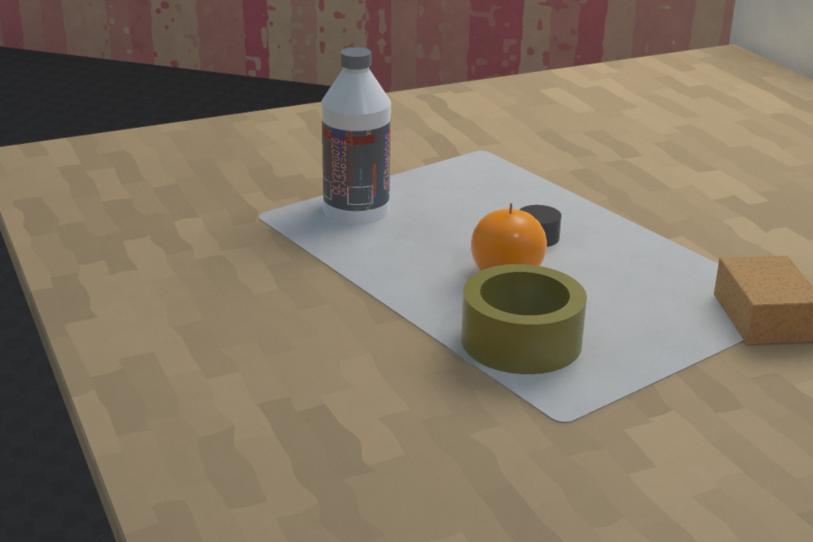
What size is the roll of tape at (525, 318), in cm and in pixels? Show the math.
True span ≈ 10.0 cm
Opposite edges: (463, 313), (583, 324)
Span in the image = √((583 - 463)² + (324 - 313)²) = 121 px
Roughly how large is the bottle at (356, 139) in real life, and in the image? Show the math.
True span ≈ 17.8 cm
Opposite edges: (356, 47), (356, 223)
Span in the image = 223 - 47 = 176 px
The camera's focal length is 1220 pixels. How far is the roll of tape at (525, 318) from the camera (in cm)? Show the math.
Depth = focal length · true span / span in the image = 1220 · 10.0 / 121 = 100.8 cm
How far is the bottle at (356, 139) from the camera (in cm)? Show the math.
Depth = focal length · true span / span in the image = 1220 · 17.8 / 176 = 123.4 cm
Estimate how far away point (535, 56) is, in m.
4.086
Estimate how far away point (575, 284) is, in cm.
104.7
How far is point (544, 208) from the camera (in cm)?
123.1
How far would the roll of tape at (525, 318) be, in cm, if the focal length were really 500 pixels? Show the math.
Depth = focal length · true span / span in the image = 500 · 10.0 / 121 = 41.3 cm
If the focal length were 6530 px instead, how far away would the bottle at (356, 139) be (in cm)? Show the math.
Depth = focal length · true span / span in the image = 6530 · 17.8 / 176 = 660.4 cm
